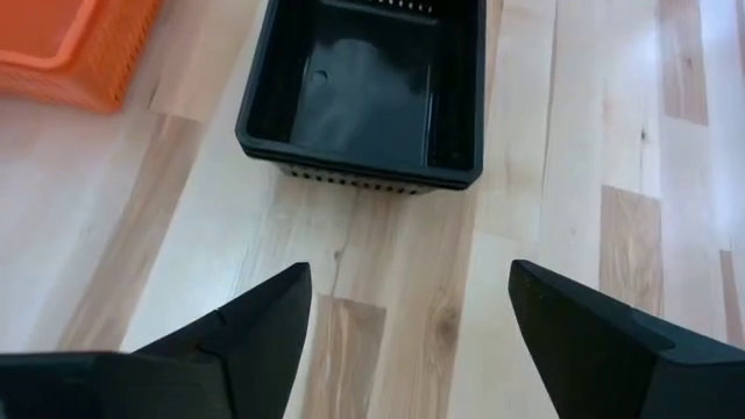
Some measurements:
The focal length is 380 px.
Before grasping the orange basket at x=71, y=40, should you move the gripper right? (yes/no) No
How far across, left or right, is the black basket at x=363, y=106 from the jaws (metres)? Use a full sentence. Centering the tool tip on the black basket at x=363, y=106 calls for a sideways translation of 0.019 m left.
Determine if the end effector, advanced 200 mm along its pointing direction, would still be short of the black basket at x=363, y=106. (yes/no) No
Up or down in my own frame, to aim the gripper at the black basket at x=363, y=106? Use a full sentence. For pointing at the black basket at x=363, y=106, the required vertical shift in the gripper frame is up.
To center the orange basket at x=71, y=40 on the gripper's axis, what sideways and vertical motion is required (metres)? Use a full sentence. The alignment correction needed for the orange basket at x=71, y=40 in gripper coordinates is 0.148 m left and 0.071 m up.
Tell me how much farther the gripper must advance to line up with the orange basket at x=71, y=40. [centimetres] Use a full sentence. For the fingertips to be even with the orange basket at x=71, y=40, the arm must advance 8.9 cm.
